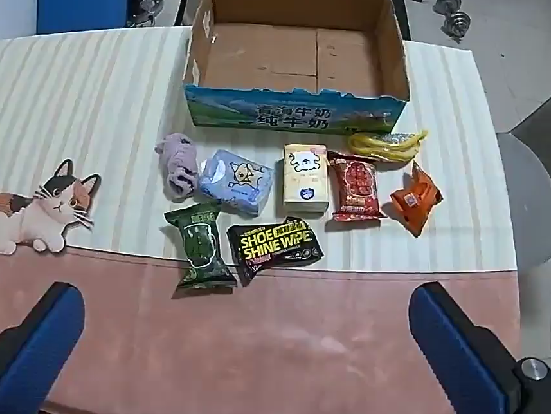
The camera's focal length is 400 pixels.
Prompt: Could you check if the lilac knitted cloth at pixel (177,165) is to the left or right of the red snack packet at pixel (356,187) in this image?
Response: Left.

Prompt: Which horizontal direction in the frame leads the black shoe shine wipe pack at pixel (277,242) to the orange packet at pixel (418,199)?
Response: Right.

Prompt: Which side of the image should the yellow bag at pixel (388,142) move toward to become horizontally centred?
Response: Left.

